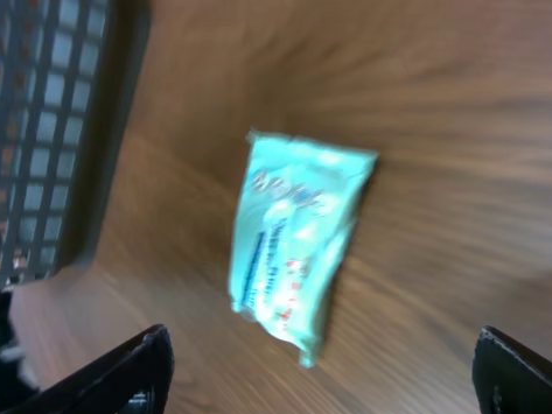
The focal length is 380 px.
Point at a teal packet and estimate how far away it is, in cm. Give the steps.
Position in the image: (307, 175)
Opposite edges: (260, 322), (314, 141)
Size in the image = √((314 − 260)² + (322 − 141)²) = 189 px
True size ≈ 11.2 cm
Distance = focal length × true size / size in the image = 380 × 11.2 / 189 = 22.5 cm
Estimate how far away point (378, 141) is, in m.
0.22
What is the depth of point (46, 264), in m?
0.42
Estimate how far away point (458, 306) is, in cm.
18.4
